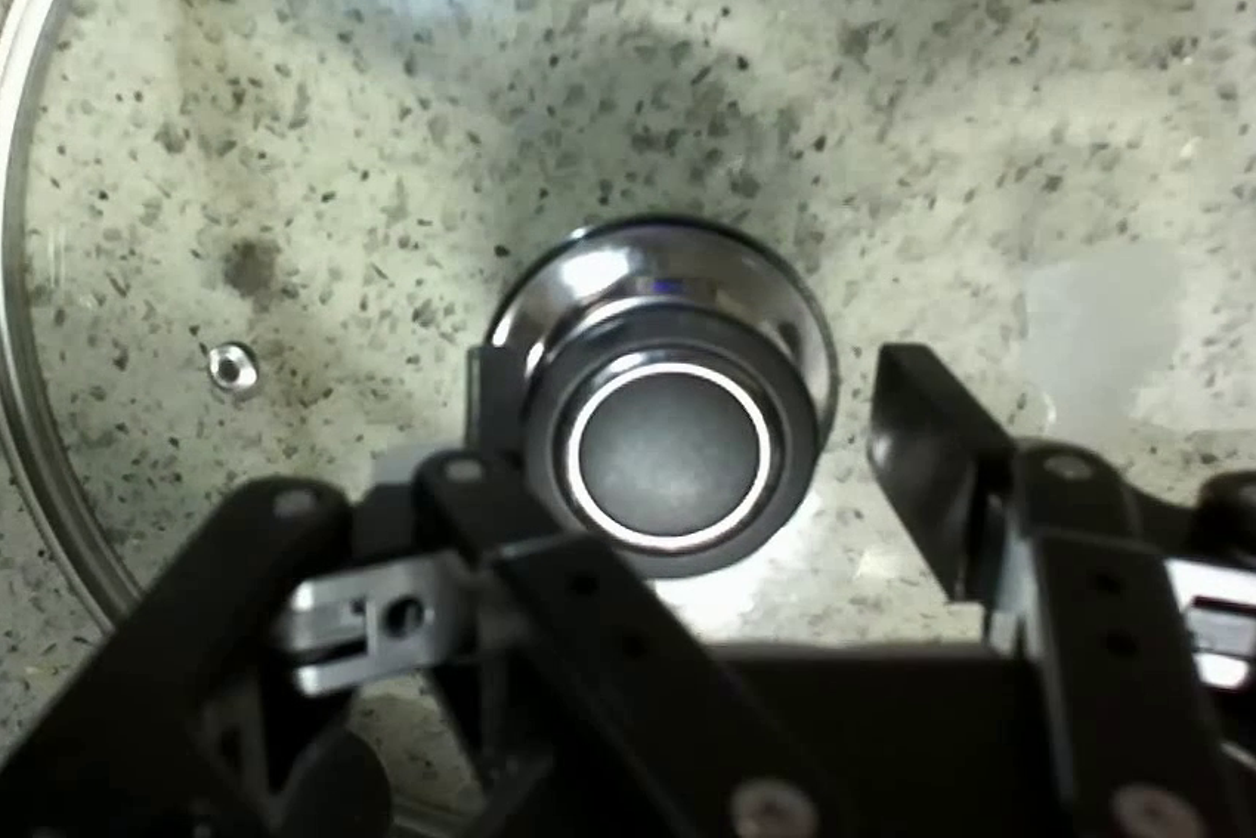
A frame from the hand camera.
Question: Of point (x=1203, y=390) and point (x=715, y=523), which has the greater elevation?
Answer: point (x=715, y=523)

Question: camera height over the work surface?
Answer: 20.7 centimeters

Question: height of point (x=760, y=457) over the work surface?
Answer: 6.3 centimeters

